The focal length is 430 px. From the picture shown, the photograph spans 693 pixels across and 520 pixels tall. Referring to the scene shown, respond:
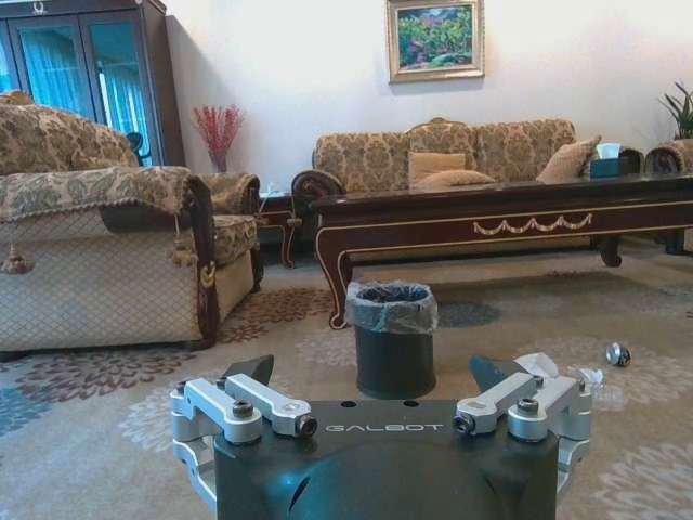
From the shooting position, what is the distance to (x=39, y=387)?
53.64 inches

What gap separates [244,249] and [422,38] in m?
2.595

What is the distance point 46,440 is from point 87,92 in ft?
9.972

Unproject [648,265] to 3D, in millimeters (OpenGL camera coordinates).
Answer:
(1664, 0, -2351)

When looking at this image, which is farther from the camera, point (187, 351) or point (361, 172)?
point (361, 172)

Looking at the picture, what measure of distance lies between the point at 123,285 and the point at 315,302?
34.79 inches

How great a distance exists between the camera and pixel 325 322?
1.818m

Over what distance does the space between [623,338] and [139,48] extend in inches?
139.56

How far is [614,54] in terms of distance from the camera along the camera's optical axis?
349.2cm

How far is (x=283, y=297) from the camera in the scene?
7.401 feet

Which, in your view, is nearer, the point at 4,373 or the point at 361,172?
the point at 4,373

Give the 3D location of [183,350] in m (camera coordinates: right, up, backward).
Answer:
(-0.620, -0.318, -1.598)

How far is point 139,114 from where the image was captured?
129.49 inches

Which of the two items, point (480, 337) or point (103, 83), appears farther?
point (103, 83)

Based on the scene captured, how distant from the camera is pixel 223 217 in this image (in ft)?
6.465

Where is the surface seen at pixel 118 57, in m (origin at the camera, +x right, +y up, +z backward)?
(-1.740, 1.574, -3.195)

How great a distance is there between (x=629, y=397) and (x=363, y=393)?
2.203 ft

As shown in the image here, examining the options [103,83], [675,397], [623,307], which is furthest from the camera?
[103,83]

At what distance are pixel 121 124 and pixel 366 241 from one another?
105.35 inches

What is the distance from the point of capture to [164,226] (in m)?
1.381

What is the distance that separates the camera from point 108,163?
194.6cm

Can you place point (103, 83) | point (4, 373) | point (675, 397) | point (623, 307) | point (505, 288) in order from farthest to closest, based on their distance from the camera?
point (103, 83), point (505, 288), point (623, 307), point (4, 373), point (675, 397)

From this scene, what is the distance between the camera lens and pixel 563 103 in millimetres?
3566
